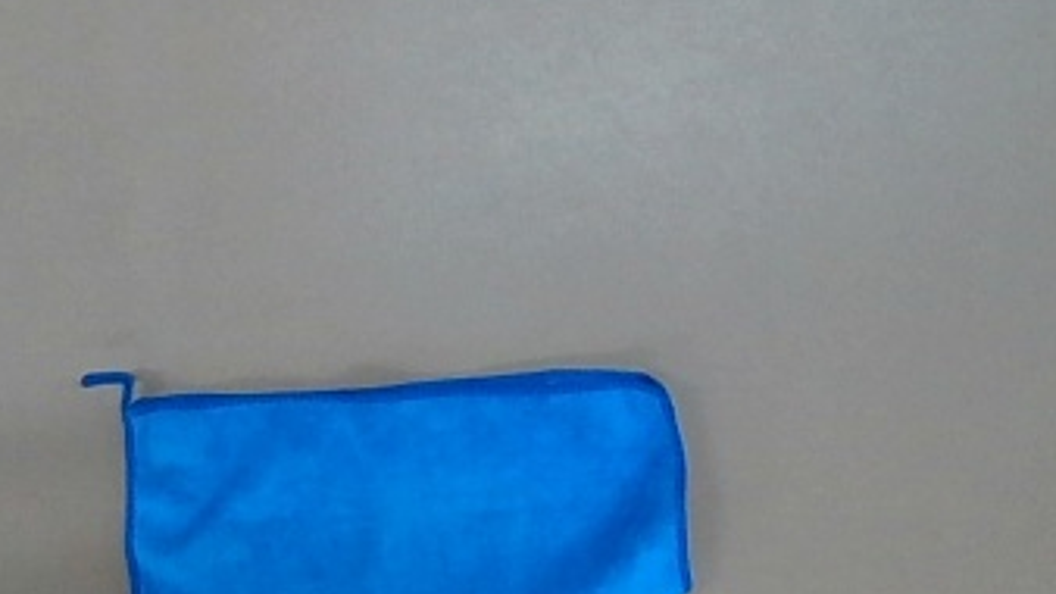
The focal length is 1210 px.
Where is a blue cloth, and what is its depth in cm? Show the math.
Pixel: (460, 520)
Opposite edges: (127, 520), (686, 516)
Span in pixels = √((686 − 127)² + (520 − 516)²) = 559 px
Real span ≈ 29.8 cm
Distance from the camera = focal length × real span ÷ span in pixels = 1210 × 29.8 ÷ 559 = 64.5 cm
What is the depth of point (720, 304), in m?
0.64
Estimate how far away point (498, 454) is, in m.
0.64
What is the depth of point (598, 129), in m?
0.64
